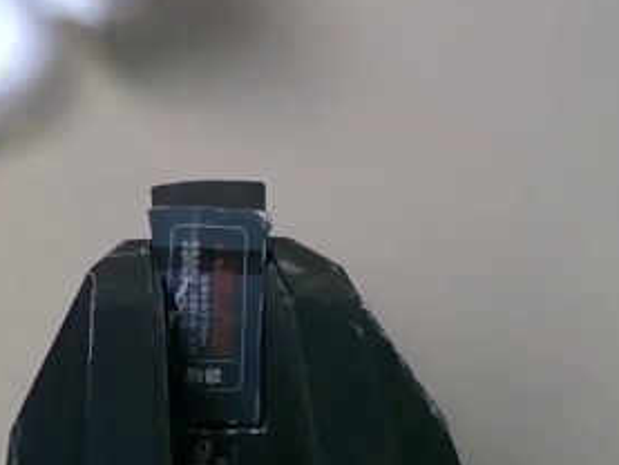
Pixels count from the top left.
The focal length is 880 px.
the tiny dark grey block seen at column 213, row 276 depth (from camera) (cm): 10.8
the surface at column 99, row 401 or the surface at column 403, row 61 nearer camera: surface at column 99, row 401
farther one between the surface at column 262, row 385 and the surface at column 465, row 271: surface at column 465, row 271
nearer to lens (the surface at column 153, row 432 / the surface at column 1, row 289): surface at column 153, row 432
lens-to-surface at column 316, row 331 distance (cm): 9.7
